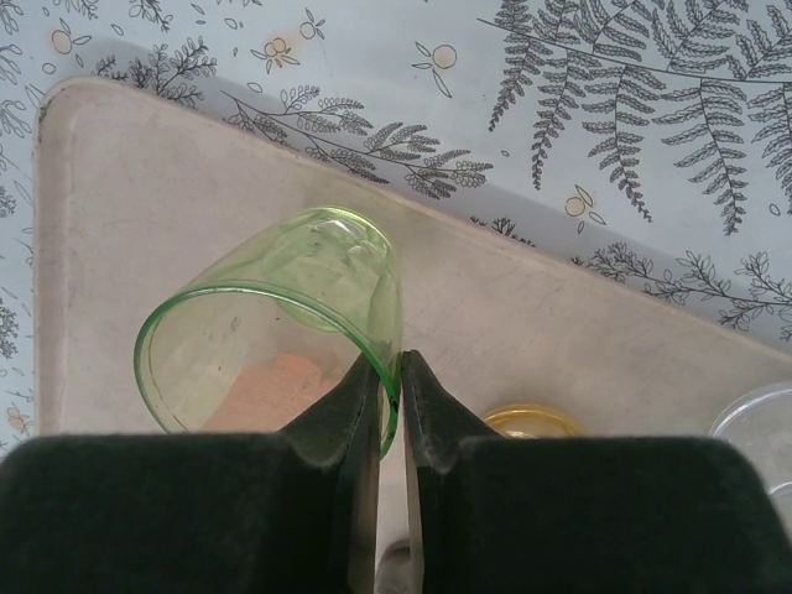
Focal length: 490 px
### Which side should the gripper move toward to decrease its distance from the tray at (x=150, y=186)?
Left

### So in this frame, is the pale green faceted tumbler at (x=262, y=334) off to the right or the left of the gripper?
Left

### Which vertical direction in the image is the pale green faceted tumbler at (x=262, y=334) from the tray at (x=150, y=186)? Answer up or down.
Down

